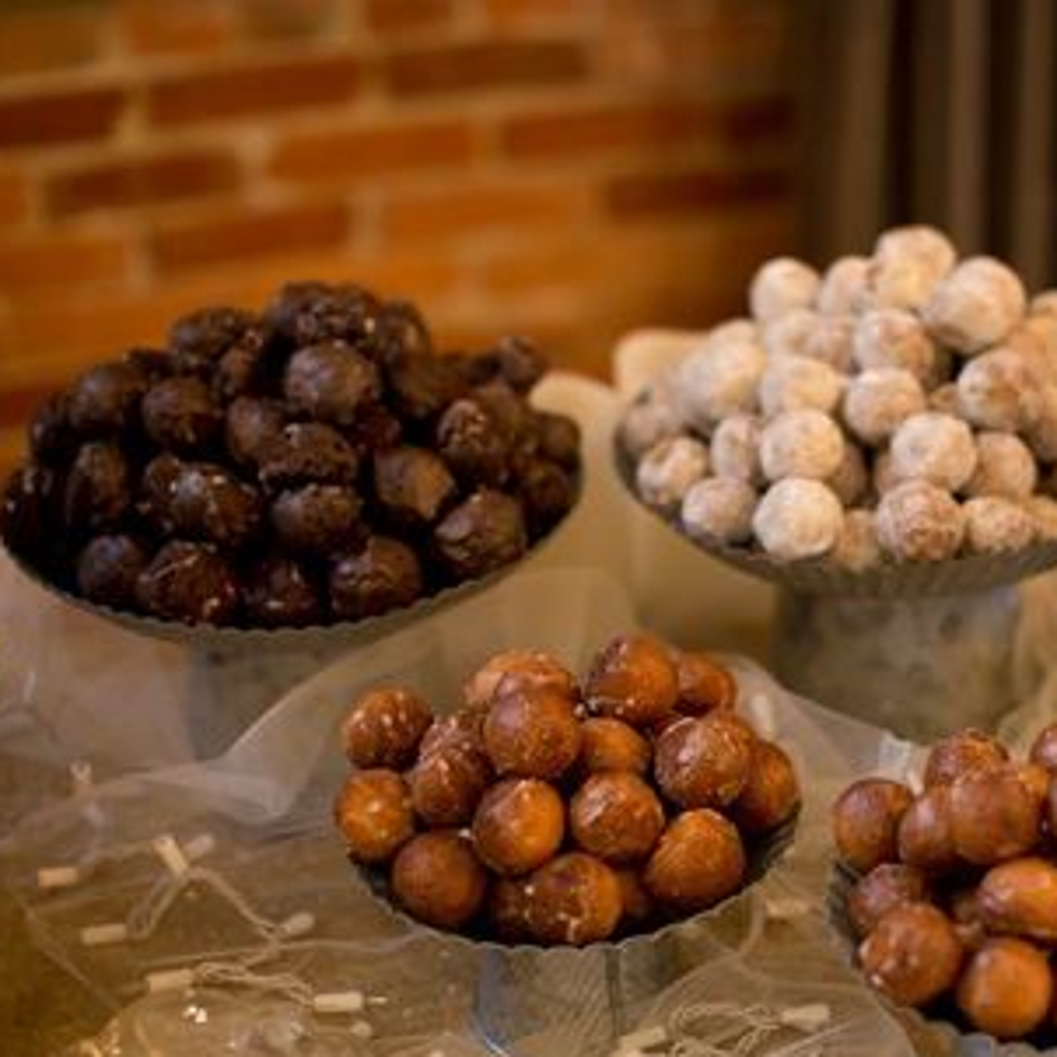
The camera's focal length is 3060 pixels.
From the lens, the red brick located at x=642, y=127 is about 2.4 meters away.
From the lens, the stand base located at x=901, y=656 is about 1.5 meters away.
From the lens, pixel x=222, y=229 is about 2.4 meters away.
